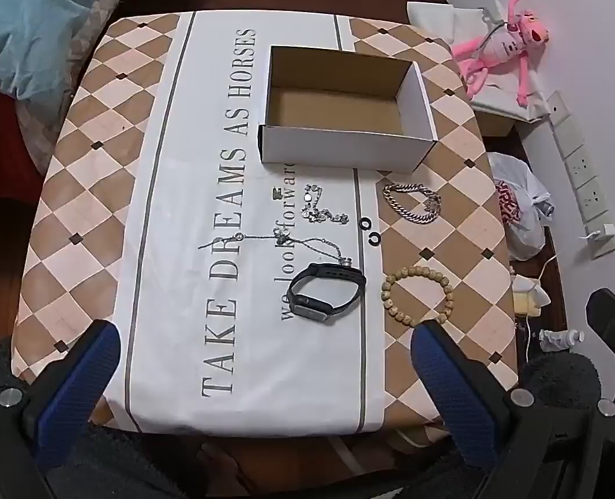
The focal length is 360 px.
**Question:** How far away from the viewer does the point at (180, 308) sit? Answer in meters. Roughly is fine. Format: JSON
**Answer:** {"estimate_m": 0.32}

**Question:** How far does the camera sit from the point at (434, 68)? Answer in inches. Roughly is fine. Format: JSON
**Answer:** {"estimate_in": 18}

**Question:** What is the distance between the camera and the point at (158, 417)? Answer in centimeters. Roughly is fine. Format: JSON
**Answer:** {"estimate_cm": 29}

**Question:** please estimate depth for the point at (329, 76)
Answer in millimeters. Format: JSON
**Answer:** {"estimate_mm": 399}

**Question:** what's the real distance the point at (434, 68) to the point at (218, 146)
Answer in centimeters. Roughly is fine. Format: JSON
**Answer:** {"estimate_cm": 35}

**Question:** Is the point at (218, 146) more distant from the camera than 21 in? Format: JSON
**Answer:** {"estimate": false}

